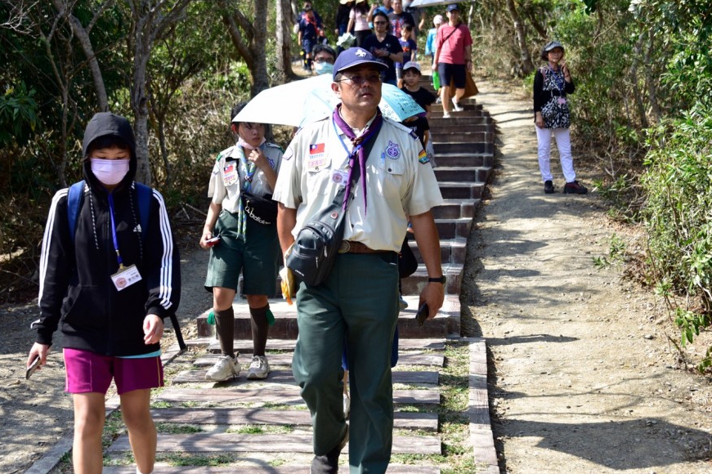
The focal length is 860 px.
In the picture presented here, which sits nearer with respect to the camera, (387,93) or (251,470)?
(251,470)

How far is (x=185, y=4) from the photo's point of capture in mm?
9835

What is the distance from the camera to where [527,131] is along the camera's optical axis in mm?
14322

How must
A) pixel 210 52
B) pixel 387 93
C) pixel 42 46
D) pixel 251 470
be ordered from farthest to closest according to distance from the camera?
1. pixel 210 52
2. pixel 42 46
3. pixel 387 93
4. pixel 251 470

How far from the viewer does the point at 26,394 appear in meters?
6.34

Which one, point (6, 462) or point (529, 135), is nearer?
point (6, 462)

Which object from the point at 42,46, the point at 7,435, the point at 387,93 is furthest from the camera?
the point at 42,46

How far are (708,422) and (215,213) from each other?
3.31m

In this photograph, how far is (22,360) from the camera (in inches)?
285

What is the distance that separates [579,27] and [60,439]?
454 inches

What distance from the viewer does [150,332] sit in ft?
11.7

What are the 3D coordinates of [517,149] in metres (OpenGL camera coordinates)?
(2.45, 1.32, -13.16)

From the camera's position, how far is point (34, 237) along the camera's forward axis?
996 cm

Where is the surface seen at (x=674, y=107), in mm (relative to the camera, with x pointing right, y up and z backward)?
(3711, 1509, -10151)

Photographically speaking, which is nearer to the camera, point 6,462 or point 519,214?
point 6,462

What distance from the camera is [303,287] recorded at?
12.7ft

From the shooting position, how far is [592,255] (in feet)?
28.4

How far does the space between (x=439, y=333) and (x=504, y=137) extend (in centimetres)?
778

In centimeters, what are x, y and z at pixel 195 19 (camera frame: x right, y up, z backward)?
(-229, 312, -1234)

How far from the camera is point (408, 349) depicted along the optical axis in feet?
21.6

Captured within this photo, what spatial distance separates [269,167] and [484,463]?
228cm

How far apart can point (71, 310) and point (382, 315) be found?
51.5 inches

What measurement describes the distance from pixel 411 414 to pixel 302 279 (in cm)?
176
